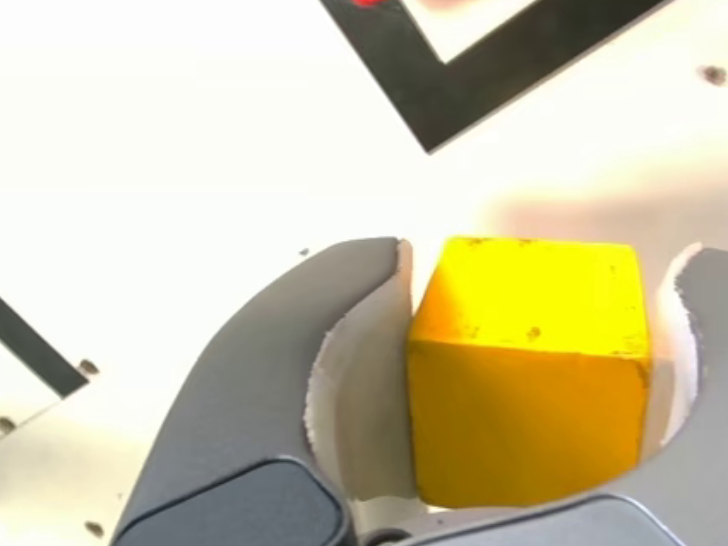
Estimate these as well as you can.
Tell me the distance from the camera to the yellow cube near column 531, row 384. I'd estimate 10.4 centimeters.
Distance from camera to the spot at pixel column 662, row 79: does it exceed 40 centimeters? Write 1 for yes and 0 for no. 0
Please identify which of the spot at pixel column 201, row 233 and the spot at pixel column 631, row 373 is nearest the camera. The spot at pixel column 631, row 373 is nearer.
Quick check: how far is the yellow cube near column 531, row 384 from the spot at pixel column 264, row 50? Roughly 12.7 centimeters.
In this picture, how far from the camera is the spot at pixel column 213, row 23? 18.9 centimeters, roughly.
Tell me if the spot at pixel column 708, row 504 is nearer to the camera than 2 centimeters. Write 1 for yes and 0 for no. 0
